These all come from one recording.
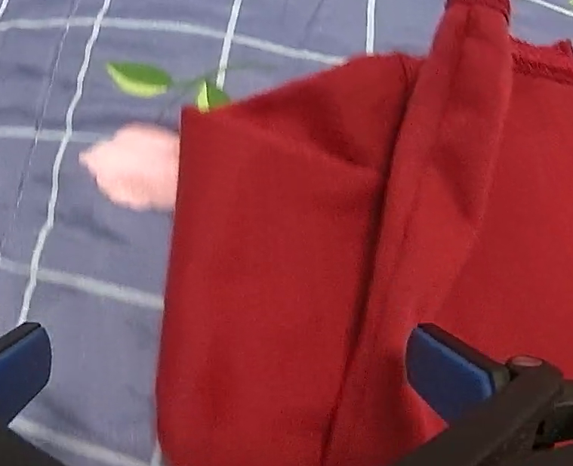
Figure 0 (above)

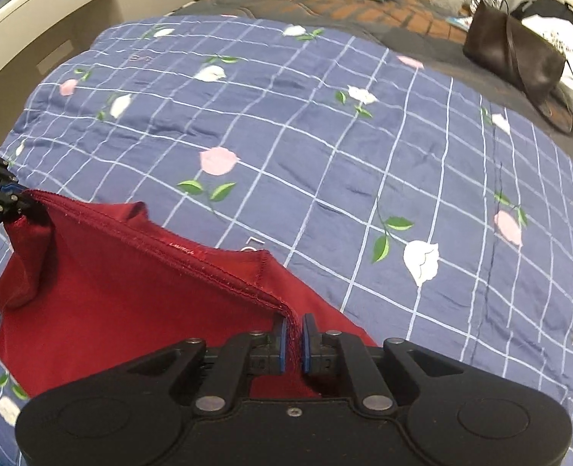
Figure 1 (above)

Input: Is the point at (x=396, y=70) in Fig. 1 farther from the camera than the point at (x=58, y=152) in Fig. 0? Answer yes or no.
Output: Yes.
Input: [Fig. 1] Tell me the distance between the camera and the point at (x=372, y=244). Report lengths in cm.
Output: 28.8 centimeters.
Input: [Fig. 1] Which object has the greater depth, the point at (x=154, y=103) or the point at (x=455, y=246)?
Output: The point at (x=154, y=103).
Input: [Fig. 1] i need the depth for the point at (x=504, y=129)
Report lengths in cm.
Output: 37.5 centimeters.
